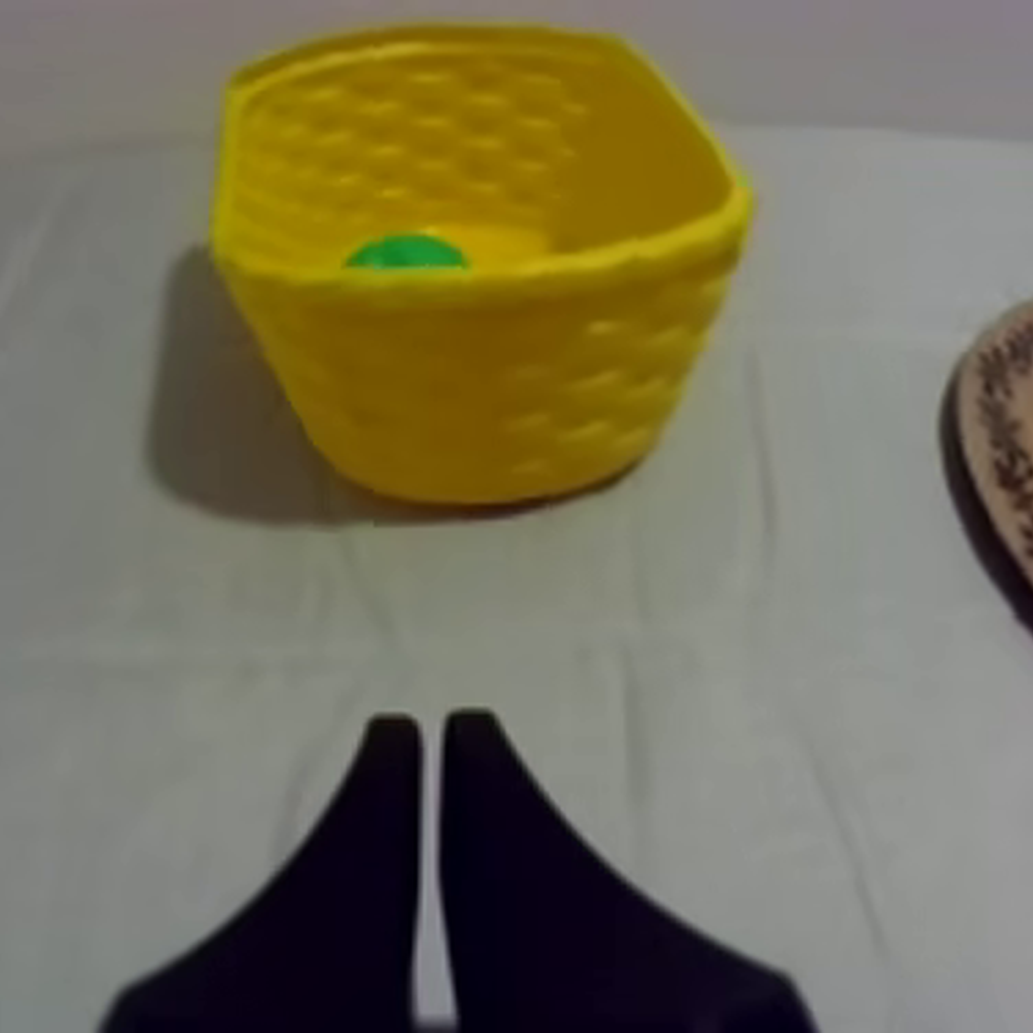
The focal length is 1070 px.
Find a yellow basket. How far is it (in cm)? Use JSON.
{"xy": [484, 377], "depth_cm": 34.1}
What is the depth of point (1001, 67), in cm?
60.3
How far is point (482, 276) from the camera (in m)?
0.311
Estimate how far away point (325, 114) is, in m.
0.486
